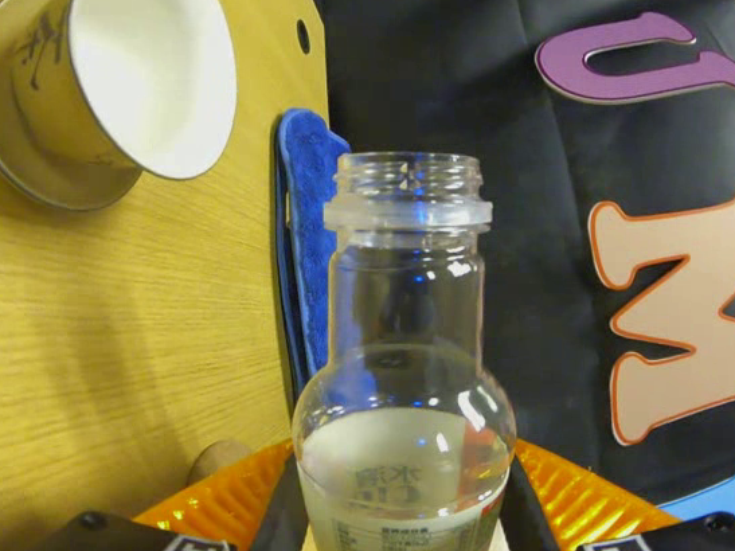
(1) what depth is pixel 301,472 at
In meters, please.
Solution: 0.108 m, roughly.
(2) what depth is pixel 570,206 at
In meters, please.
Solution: 0.518 m, roughly.
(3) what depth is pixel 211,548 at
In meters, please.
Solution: 0.071 m, roughly.
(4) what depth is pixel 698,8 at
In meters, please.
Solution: 0.513 m, roughly.
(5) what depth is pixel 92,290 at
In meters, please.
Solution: 0.149 m, roughly.
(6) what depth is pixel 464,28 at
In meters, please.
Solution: 0.594 m, roughly.
